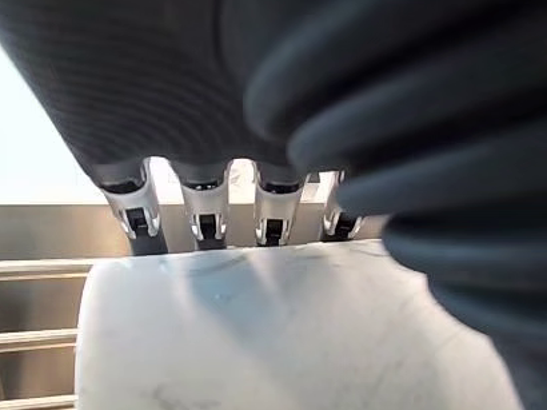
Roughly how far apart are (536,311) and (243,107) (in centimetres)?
6.1

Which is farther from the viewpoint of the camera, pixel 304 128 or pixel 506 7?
pixel 304 128

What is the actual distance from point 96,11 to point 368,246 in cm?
7.5

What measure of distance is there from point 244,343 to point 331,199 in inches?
1.52

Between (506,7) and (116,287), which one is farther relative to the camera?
(116,287)

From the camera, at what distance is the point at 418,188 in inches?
2.52

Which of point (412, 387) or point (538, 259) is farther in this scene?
point (412, 387)

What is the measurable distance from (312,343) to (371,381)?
0.047 ft

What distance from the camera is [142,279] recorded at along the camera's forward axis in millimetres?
91

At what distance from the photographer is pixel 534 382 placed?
2.75 inches

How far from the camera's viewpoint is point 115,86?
0.245ft

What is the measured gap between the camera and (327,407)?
0.252 feet

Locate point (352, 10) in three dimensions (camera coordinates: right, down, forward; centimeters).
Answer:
(1.0, -2.5, 5.8)

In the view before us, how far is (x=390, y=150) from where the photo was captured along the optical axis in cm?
6.5

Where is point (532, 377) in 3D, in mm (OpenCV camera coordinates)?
(45, 30, 70)

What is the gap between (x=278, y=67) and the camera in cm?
6.7

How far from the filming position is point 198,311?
84mm

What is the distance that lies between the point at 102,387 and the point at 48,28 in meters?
0.063

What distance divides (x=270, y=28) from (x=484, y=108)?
0.106 feet

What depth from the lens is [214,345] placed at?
79mm

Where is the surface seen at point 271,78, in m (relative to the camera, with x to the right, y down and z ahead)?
(0.000, -0.020, 0.069)
